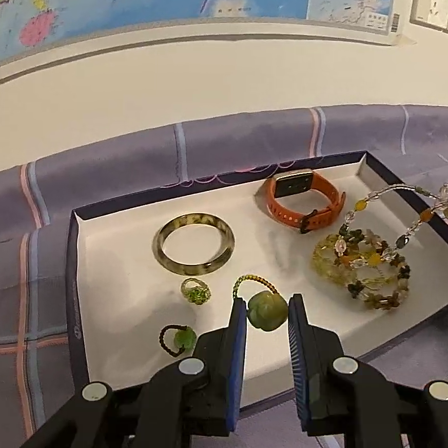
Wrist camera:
1. If they were exactly equal in size, which would fill more of the frame: the green stone pendant at x=268, y=310 or the orange watch at x=290, y=183?
the green stone pendant
2. If a printer prints this photo starting from its bottom edge, which of the green stone pendant at x=268, y=310 or the orange watch at x=290, y=183 gets printed first?
the green stone pendant
3. If a depth image from this camera shows near things brighter, would the green stone pendant at x=268, y=310 appear darker than the orange watch at x=290, y=183?
no
